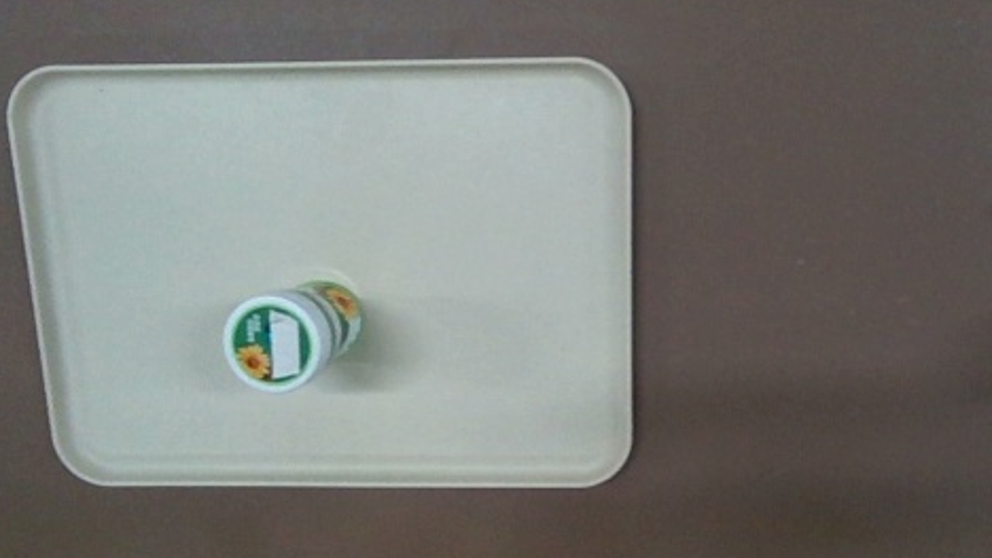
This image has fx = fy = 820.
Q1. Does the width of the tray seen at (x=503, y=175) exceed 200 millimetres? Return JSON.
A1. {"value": true}

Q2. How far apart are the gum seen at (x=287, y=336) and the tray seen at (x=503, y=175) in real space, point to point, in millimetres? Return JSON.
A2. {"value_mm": 162}

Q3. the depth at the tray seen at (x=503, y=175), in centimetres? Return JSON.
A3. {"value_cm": 50.5}

